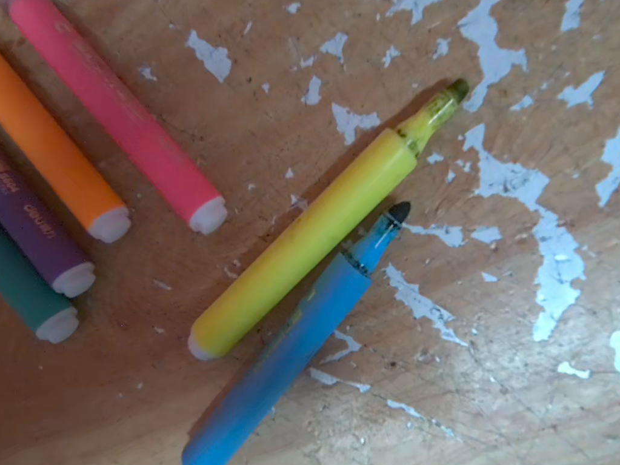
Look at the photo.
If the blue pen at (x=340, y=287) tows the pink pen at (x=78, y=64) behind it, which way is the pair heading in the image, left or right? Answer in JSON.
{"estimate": "right"}
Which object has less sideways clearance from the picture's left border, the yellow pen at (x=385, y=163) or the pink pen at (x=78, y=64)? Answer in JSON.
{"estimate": "the pink pen"}
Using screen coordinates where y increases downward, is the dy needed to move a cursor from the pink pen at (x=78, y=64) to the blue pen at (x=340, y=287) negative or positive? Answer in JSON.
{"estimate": "positive"}
